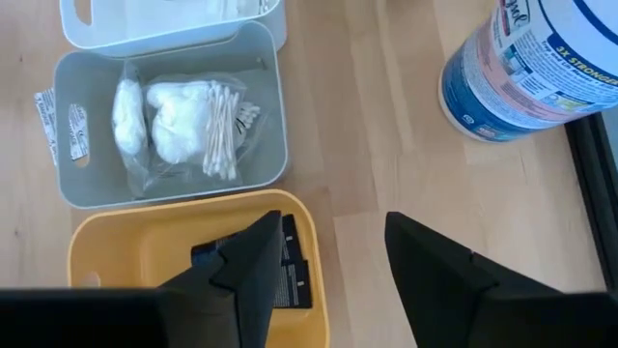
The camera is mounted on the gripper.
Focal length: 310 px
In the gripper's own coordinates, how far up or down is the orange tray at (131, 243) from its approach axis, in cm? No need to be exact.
12 centimetres down.
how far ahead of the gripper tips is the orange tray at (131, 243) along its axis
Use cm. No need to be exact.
Roughly 17 centimetres.
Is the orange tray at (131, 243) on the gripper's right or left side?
Left.
